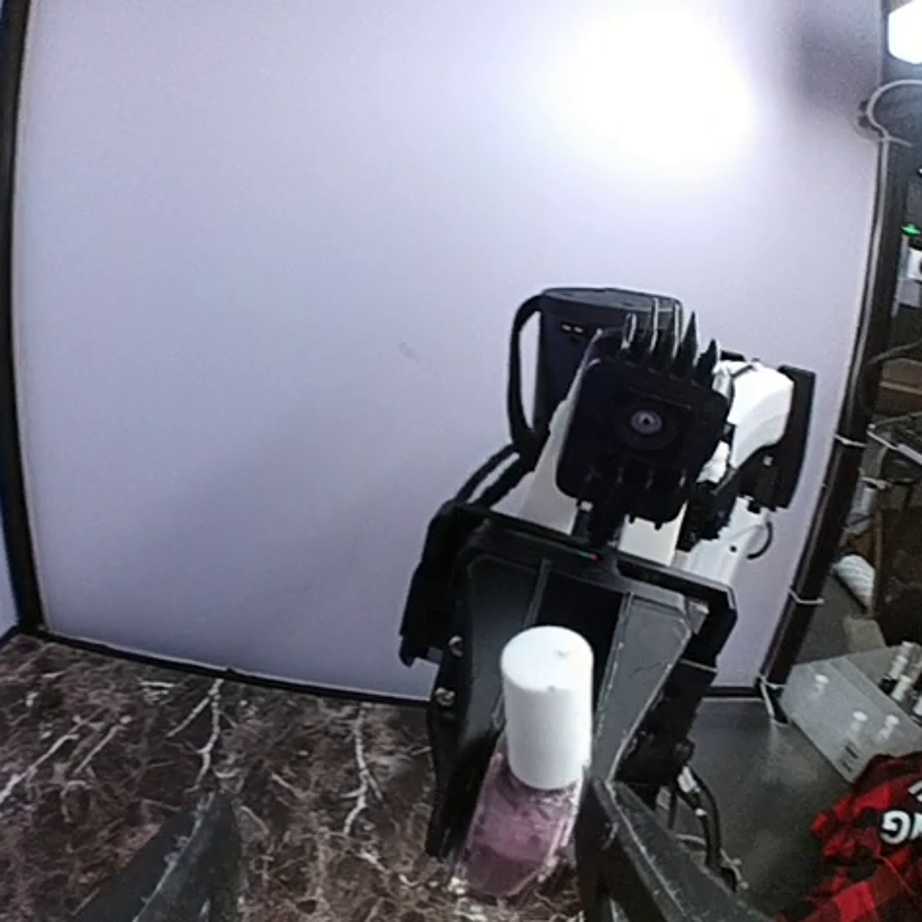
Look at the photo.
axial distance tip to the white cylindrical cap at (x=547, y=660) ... 2.4 cm
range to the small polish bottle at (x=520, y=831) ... 11.7 cm
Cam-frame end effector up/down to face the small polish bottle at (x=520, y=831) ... down
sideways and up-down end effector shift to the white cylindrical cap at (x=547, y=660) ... right: 2.3 cm, up: 1.3 cm
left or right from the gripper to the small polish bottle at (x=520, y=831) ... right
